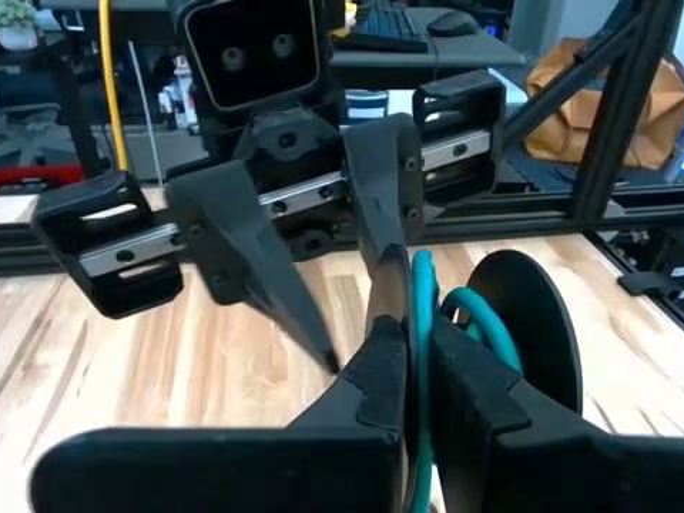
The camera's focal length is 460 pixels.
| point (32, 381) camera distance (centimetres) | 36.1 |
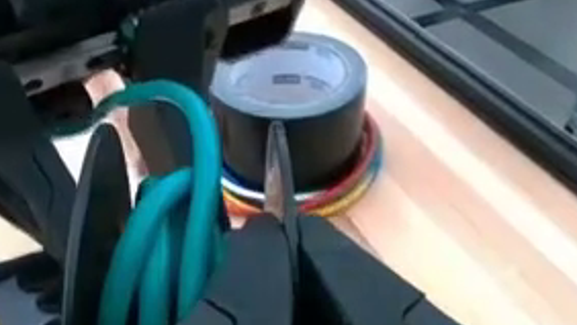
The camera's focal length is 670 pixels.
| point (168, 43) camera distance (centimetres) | 18.9 |
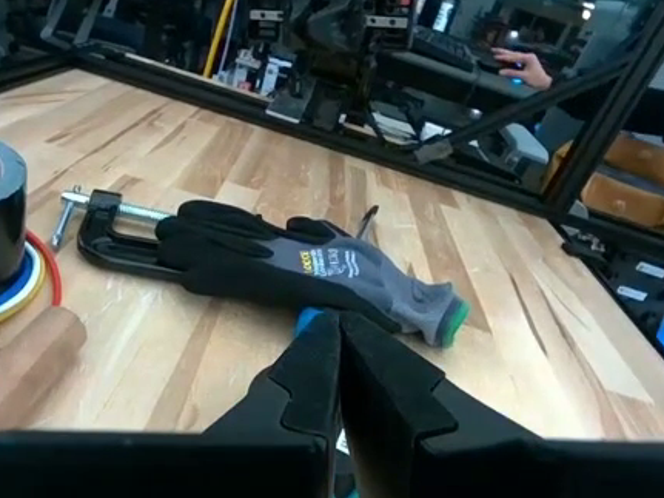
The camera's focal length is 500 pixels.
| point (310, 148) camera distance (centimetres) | 70.1 |
